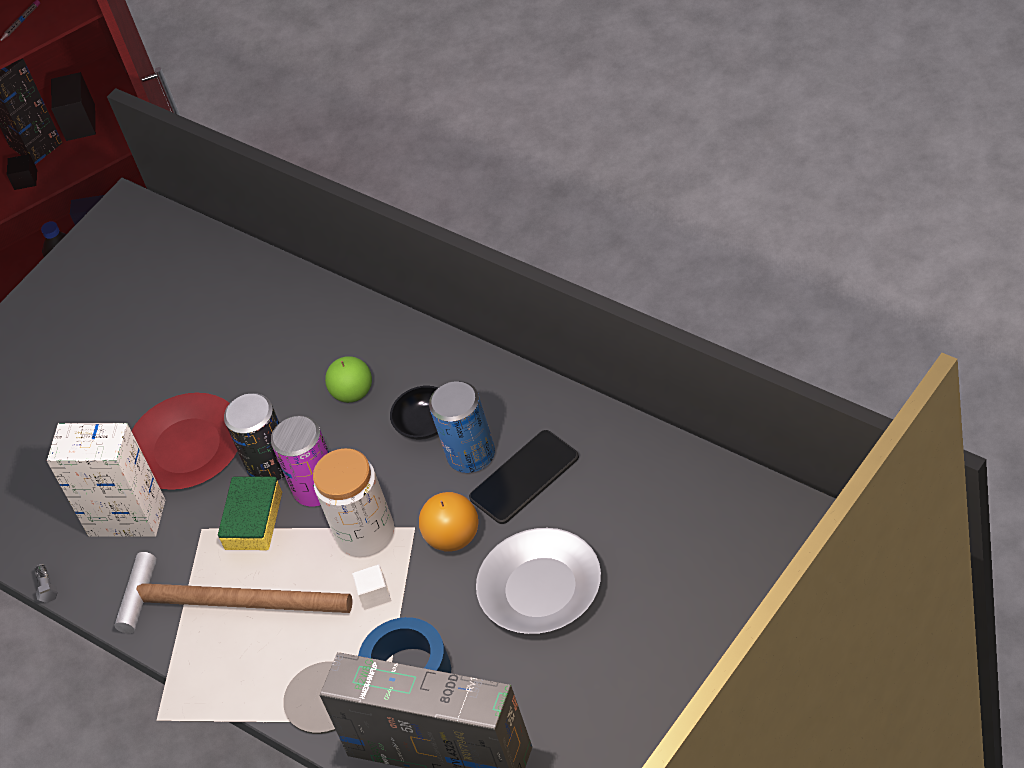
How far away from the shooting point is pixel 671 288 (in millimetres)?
4367

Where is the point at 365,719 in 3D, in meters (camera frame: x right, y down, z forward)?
(-0.174, 0.399, 2.913)

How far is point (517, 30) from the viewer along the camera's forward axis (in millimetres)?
4857

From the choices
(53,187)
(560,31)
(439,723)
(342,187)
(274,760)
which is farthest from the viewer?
(560,31)

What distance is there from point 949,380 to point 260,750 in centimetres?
159.0

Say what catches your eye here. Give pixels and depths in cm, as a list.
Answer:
- plate (538, 580): 311.9 cm
- can (254, 434): 321.4 cm

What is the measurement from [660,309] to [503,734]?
160.2 cm

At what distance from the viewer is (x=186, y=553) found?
3254mm

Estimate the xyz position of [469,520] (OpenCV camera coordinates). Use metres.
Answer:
(-0.054, 0.175, 3.137)

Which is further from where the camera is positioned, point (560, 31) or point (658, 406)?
point (560, 31)

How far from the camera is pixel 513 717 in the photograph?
2886mm

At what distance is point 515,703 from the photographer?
288.6cm

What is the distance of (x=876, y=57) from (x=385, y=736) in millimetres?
2161

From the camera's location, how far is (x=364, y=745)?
2.971 metres

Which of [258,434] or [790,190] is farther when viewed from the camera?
[790,190]

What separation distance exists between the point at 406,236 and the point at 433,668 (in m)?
0.676

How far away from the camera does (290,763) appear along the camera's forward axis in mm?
3897

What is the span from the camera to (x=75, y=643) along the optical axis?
4.120 metres
